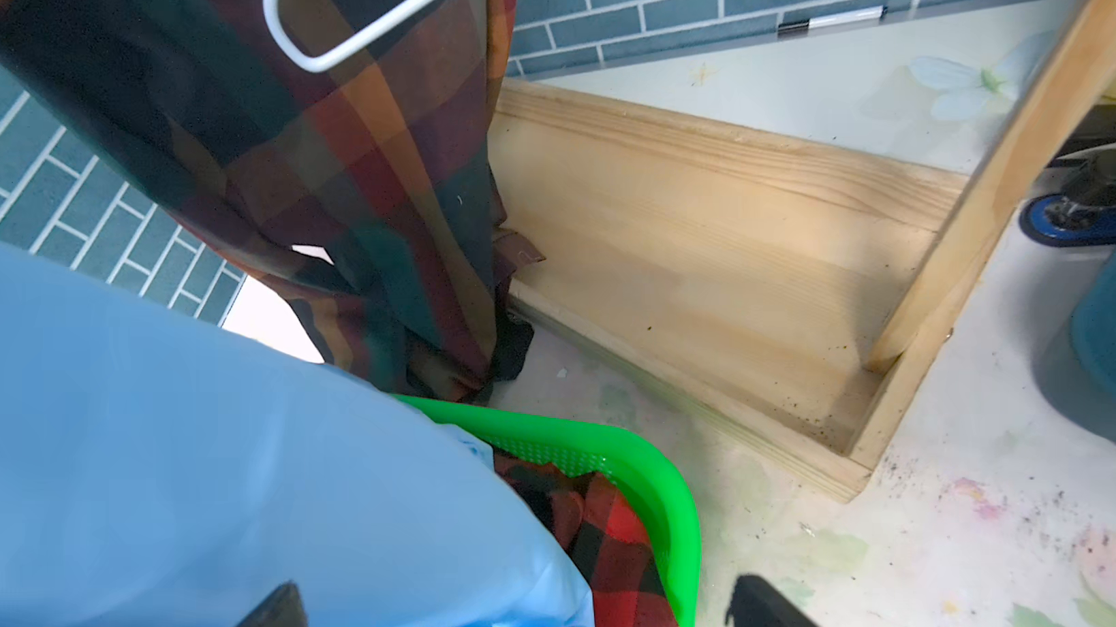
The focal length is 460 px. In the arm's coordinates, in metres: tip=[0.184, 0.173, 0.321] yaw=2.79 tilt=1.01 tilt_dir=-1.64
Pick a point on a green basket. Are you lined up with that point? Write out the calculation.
Green basket: at (585, 447)
Spot straight below the gripper: (652, 599)
Offset right in the image ≈ -0.037 m
Offset up in the image ≈ 0.089 m
Image right, in the arm's axes = (cos(yaw), sin(yaw)) = (cos(2.79), sin(2.79)) = (-0.939, 0.344)
Image up, in the arm's axes = (-sin(yaw), cos(yaw)) = (-0.344, -0.939)
Move = offset right × image right + offset up × image up = -0.037 × (-0.939, 0.344) + 0.089 × (-0.344, -0.939) = (0.004, -0.096) m
New position = tip + move = (0.184, 0.173) + (0.004, -0.096) = (0.188, 0.077) m
Distance to move = √(0.004² + (-0.096)²) = 0.096 m
Lined up (within 0.02 m)? 0.096 ≥ 0.02, so no
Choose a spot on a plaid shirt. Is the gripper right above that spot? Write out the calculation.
Plaid shirt: at (113, 5)
Spot straight below the gripper: (652, 599)
Offset right in the image ≈ -0.241 m
Offset up in the image ≈ 0.291 m
Image right, in the arm's axes = (cos(yaw), sin(yaw)) = (cos(2.79), sin(2.79)) = (-0.939, 0.344)
Image up, in the arm's axes = (-sin(yaw), cos(yaw)) = (-0.344, -0.939)
Move = offset right × image right + offset up × image up = -0.241 × (-0.939, 0.344) + 0.291 × (-0.344, -0.939) = (0.126, -0.356) m
New position = tip + move = (0.184, 0.173) + (0.126, -0.356) = (0.310, -0.183) m
Distance to move = √(0.126² + (-0.356)²) = 0.378 m
Lined up (within 0.02 m)? 0.378 ≥ 0.02, so no
